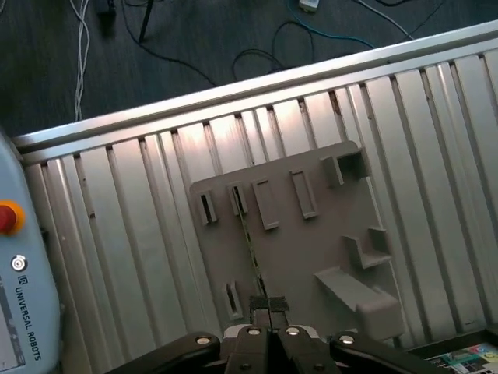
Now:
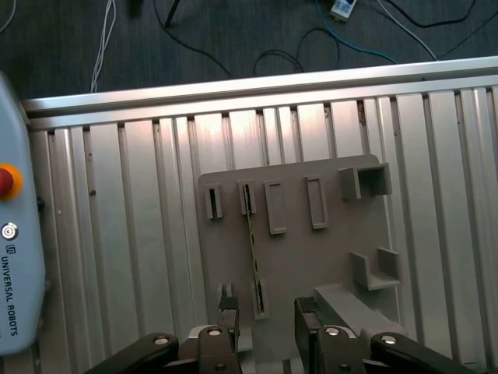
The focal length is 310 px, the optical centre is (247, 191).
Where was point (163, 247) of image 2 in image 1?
[165, 257]
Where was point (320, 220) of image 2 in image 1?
[310, 210]
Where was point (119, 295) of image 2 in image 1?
[131, 308]
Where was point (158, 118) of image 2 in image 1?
[143, 136]
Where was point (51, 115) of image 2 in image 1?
[42, 148]
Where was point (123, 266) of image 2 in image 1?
[131, 281]
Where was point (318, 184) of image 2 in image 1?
[303, 176]
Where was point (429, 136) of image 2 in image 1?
[401, 115]
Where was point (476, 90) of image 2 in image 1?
[440, 66]
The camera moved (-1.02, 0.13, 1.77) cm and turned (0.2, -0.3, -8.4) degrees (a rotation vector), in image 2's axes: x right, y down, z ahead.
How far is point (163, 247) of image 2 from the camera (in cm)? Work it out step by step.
In image 1: (165, 257)
Lens distortion: small
Without the rotation = (165, 257) rotated by (-0.2, 0.3, 8.4) degrees = (158, 245)
Shift in x = 158 - 163 = -5 px, too small to triangulate
Estimated depth ≈ 34.8 cm
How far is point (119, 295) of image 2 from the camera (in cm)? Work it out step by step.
In image 1: (131, 308)
Lens distortion: small
Without the rotation = (131, 308) rotated by (-0.2, 0.3, 8.4) degrees = (117, 291)
Shift in y = 291 - 295 = -4 px, too small to triangulate
Estimated depth ≈ 34.4 cm
